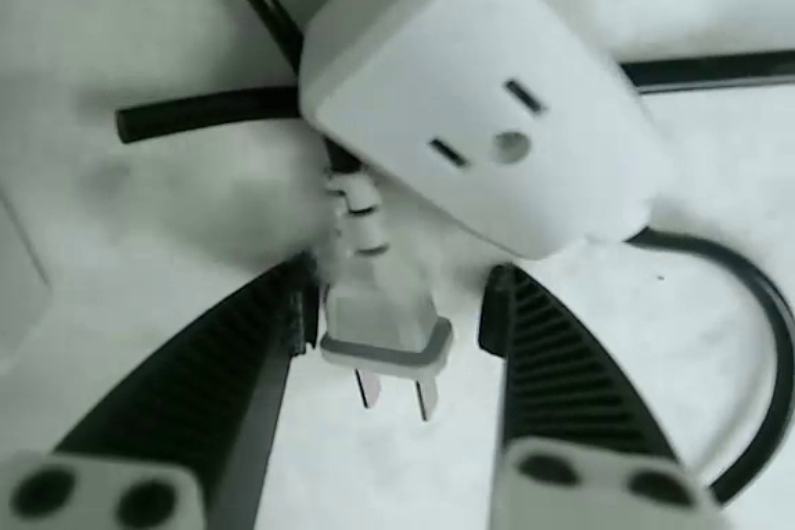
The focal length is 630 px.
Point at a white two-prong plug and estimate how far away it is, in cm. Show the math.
Location: (387, 330)
Edges: (326, 293), (431, 297)
Apparent size = sqrt((431 - 326)^2 + (297 - 293)^2) = 105 px
Real size: about 2.0 cm
Distance from the camera = focal length * real size / apparent size = 630 * 2.0 / 105 = 12.0 cm
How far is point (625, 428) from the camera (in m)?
0.083
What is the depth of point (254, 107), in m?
0.097
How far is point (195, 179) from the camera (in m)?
0.111
